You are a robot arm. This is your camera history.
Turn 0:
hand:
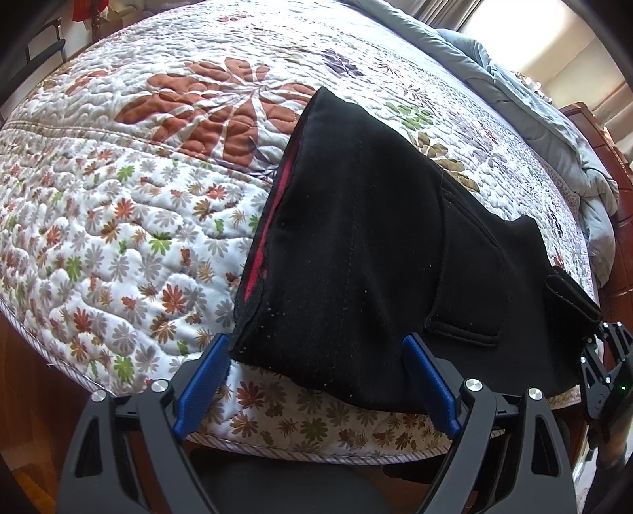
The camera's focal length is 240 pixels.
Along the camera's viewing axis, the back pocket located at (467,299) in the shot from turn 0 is 13.3 cm out.
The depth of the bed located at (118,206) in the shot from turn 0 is 10.5 cm.
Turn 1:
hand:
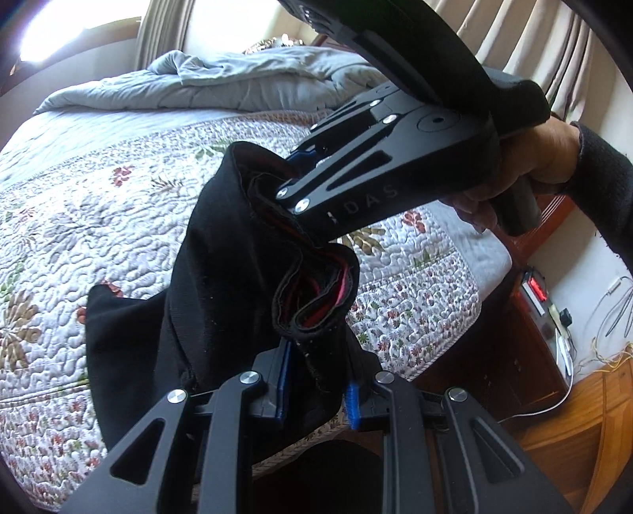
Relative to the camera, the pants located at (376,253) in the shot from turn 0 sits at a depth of 11.0 cm.
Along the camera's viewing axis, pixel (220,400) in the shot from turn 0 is 9.9 cm out.
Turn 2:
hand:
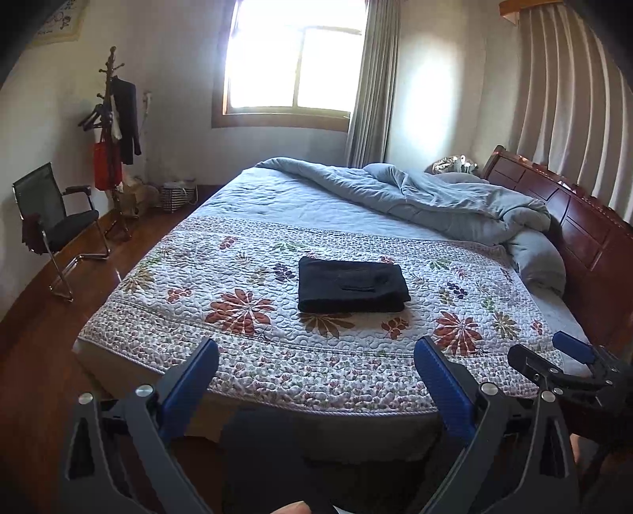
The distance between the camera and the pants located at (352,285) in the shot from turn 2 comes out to 65.2 cm.
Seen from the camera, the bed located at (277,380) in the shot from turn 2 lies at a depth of 46.0 cm.
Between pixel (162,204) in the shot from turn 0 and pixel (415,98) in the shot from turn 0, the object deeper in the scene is pixel (415,98) in the shot from turn 0.
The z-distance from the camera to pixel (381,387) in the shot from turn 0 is 10.1 cm.
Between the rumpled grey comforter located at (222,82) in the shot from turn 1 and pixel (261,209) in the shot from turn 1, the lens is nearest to pixel (261,209) in the shot from turn 1.
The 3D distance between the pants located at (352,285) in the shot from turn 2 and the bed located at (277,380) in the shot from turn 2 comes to 32.0 cm.
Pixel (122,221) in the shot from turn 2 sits 168.1 cm from the camera.
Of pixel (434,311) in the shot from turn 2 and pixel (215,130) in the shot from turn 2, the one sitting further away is pixel (215,130) in the shot from turn 2.
